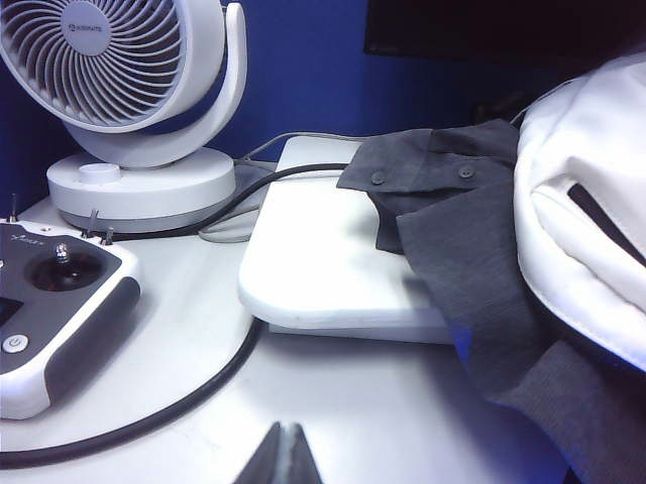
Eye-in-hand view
the remote controller z-depth	29.5 cm
white board position in the image	x=313, y=252
farther of pixel x=577, y=170 and pixel x=143, y=65	pixel x=143, y=65
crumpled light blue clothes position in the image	no crumpled light blue clothes in this image
